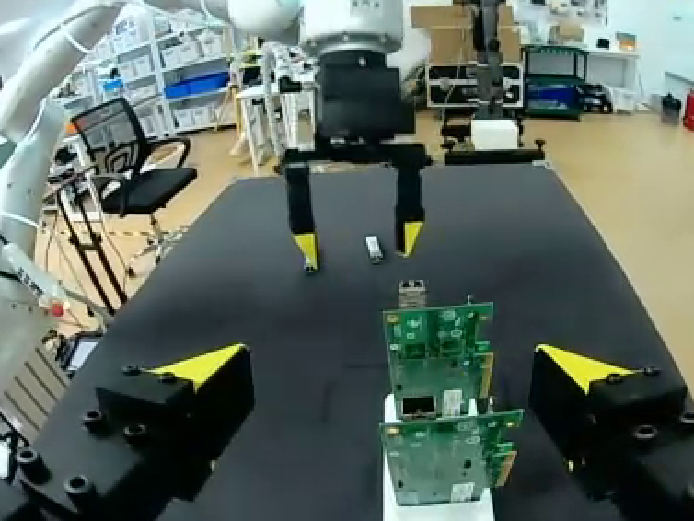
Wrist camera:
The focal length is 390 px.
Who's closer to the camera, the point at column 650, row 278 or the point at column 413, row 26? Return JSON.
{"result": "point at column 650, row 278"}
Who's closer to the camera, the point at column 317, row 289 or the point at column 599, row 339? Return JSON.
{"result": "point at column 599, row 339"}
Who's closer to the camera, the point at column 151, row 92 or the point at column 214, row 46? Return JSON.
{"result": "point at column 214, row 46"}
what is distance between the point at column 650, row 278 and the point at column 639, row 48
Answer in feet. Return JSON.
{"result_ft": 11.8}
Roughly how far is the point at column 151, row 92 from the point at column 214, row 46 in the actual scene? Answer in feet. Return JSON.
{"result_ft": 5.4}
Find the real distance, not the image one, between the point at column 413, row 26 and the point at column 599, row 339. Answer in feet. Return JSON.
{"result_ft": 11.5}
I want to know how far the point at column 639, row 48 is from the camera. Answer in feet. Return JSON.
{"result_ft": 9.8}
